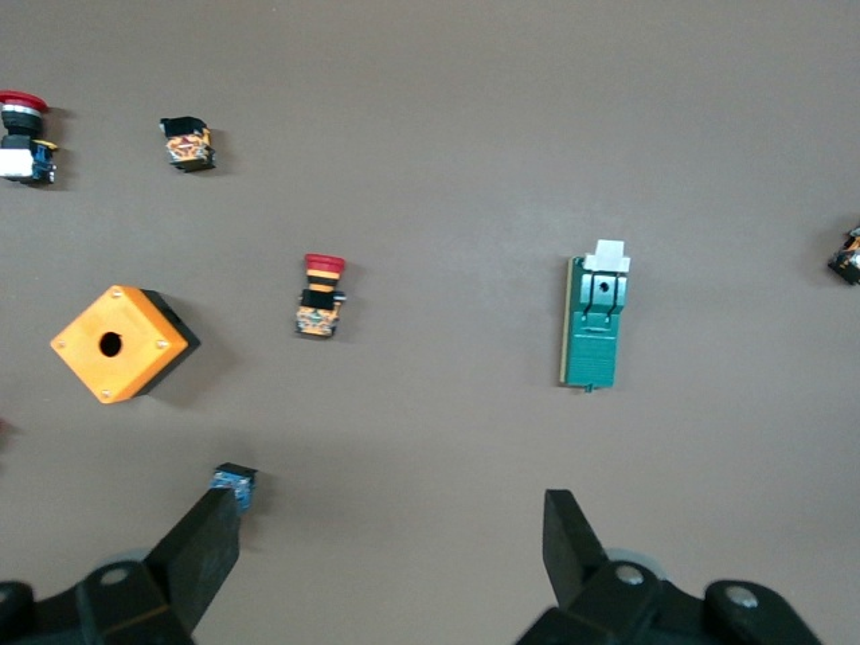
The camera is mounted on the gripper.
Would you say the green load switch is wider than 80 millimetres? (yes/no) no
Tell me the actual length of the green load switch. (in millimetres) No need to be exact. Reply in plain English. Maybe 139 millimetres.
